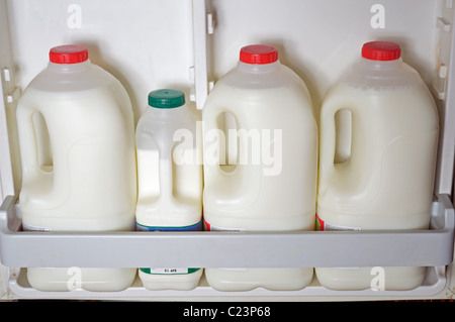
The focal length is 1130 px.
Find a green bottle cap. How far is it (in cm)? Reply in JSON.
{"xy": [166, 98], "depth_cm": 123.8}
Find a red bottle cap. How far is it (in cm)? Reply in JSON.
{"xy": [381, 50], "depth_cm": 122.4}
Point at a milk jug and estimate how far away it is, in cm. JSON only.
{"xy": [376, 161], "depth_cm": 124.0}
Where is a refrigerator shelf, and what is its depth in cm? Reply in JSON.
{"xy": [211, 294], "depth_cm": 131.6}
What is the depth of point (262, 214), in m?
1.263
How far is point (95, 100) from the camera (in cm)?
122.7
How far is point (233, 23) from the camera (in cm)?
128.6
